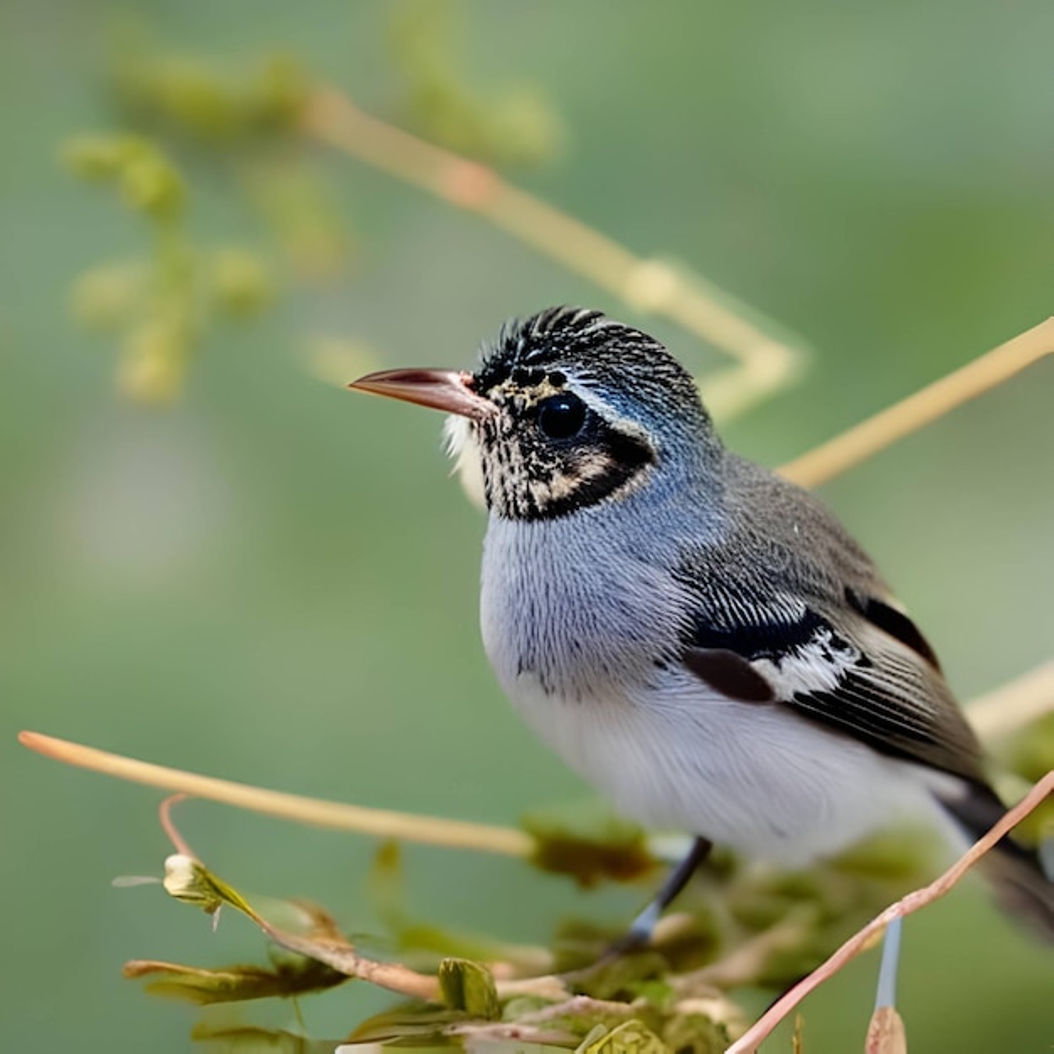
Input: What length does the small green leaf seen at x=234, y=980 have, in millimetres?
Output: roughly 25mm
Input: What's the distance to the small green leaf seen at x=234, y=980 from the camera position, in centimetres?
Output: roughly 23.4cm
